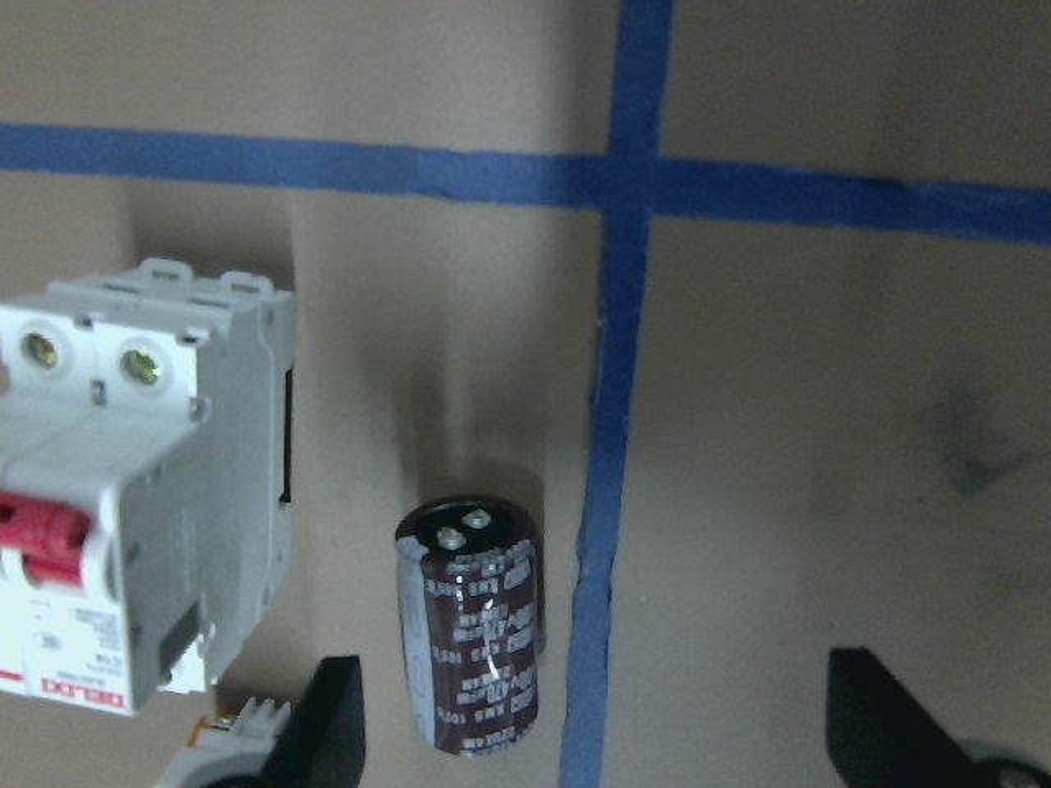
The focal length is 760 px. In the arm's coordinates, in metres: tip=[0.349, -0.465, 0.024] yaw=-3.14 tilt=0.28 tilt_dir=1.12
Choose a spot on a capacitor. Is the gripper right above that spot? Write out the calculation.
Capacitor: pixel (472, 624)
Where the gripper would land: (594, 591)
Gap right in the picture ≈ -0.024 m
Gap up in the picture ≈ 0.011 m (as if seen from straight overhead; perspective puts the point's pixel below the landing spot)
Picture right, in the arm's axes = (cos(yaw), sin(yaw)) = (cos(-3.14), sin(-3.14)) = (-1.000, -0.002)
Picture up, in the arm's axes = (-sin(yaw), cos(yaw)) = (0.002, -1.000)
Move = gap right × picture right + gap up × picture up = -0.024 × (-1.000, -0.002) + 0.011 × (0.002, -1.000) = (0.024, -0.011) m
Target = tip + move = (0.349, -0.465) + (0.024, -0.011) = (0.373, -0.476) m
Length of the move = √(0.024² + (-0.011)²) = 0.026 m
Lined up (within 0.02 m)? 0.026 ≥ 0.02, so no
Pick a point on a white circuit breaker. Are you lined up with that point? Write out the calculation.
White circuit breaker: pixel (133, 526)
Where the gripper would land: (594, 591)
Gap right in the picture ≈ -0.069 m
Gap up in the picture ≈ 0.051 m
Picture right, in the arm's axes = (cos(yaw), sin(yaw)) = (cos(-3.14), sin(-3.14)) = (-1.000, -0.002)
Picture up, in the arm's axes = (-sin(yaw), cos(yaw)) = (0.002, -1.000)
Move = gap right × picture right + gap up × picture up = -0.069 × (-1.000, -0.002) + 0.051 × (0.002, -1.000) = (0.069, -0.051) m
Target = tip + move = (0.349, -0.465) + (0.069, -0.051) = (0.418, -0.516) m
Length of the move = √(0.069² + (-0.051)²) = 0.086 m
Lined up (within 0.02 m)? 0.086 ≥ 0.02, so no
